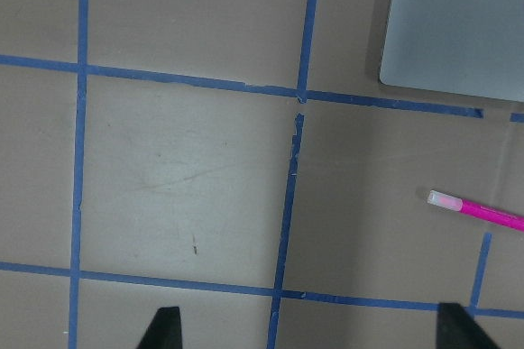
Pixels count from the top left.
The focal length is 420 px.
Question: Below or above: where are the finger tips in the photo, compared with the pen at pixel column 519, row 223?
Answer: Below

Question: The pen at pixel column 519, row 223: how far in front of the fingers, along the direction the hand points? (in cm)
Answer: 32.5 cm

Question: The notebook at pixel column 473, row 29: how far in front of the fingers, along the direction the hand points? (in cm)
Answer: 30.8 cm

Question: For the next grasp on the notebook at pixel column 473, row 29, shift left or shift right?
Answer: Right

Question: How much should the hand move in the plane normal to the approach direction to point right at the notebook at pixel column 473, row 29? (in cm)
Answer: Right: 19.8 cm, then up: 16.8 cm

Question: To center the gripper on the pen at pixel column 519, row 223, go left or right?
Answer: Right

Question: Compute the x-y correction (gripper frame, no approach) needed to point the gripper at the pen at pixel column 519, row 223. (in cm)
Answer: Right: 27.1 cm, then down: 4.8 cm

